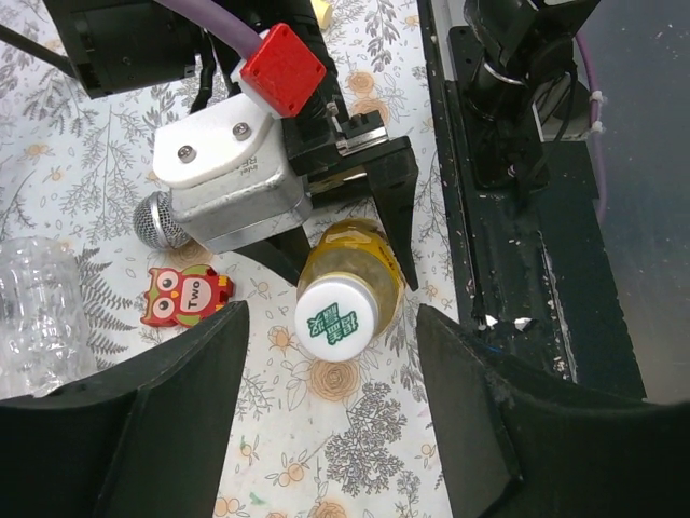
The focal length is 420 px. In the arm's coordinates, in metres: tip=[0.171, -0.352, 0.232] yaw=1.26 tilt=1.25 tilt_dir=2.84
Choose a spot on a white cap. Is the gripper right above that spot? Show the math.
White cap: pixel (336, 312)
Going straight down, the gripper lands at: (341, 379)
Error right in the image ≈ 0.002 m
Error up in the image ≈ 0.001 m
Image right, in the arm's axes = (cos(yaw), sin(yaw)) = (cos(1.26), sin(1.26)) = (0.306, 0.952)
Image up, in the arm's axes = (-sin(yaw), cos(yaw)) = (-0.952, 0.306)
Move = error right × image right + error up × image up = 0.002 × (0.306, 0.952) + 0.001 × (-0.952, 0.306) = (0.000, 0.002) m
Goal = tip + move = (0.171, -0.352) + (0.000, 0.002) = (0.171, -0.350) m
Distance to move = √(0.000² + 0.002²) = 0.002 m
Lined up (within 0.02 m)? 0.002 < 0.02, so yes
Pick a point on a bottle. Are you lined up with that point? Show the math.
Bottle: pixel (350, 286)
Going straight down, the gripper lands at: (341, 379)
Error right in the image ≈ 0.007 m
Error up in the image ≈ 0.008 m
Image right, in the arm's axes = (cos(yaw), sin(yaw)) = (cos(1.26), sin(1.26)) = (0.306, 0.952)
Image up, in the arm's axes = (-sin(yaw), cos(yaw)) = (-0.952, 0.306)
Move = error right × image right + error up × image up = 0.007 × (0.306, 0.952) + 0.008 × (-0.952, 0.306) = (-0.005, 0.009) m
Goal = tip + move = (0.171, -0.352) + (-0.005, 0.009) = (0.166, -0.343) m
Distance to move = √((-0.005)² + 0.009²) = 0.010 m
Lined up (within 0.02 m)? 0.010 < 0.02, so yes
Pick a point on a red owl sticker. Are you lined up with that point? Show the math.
Red owl sticker: pixel (183, 299)
Going straight down, the gripper lands at: (341, 379)
Error right in the image ≈ -0.130 m
Error up in the image ≈ 0.061 m
Image right, in the arm's axes = (cos(yaw), sin(yaw)) = (cos(1.26), sin(1.26)) = (0.306, 0.952)
Image up, in the arm's axes = (-sin(yaw), cos(yaw)) = (-0.952, 0.306)
Move = error right × image right + error up × image up = -0.130 × (0.306, 0.952) + 0.061 × (-0.952, 0.306) = (-0.098, -0.105) m
Goal = tip + move = (0.171, -0.352) + (-0.098, -0.105) = (0.073, -0.457) m
Distance to move = √((-0.098)² + (-0.105)²) = 0.144 m
Lined up (within 0.02 m)? 0.144 ≥ 0.02, so no
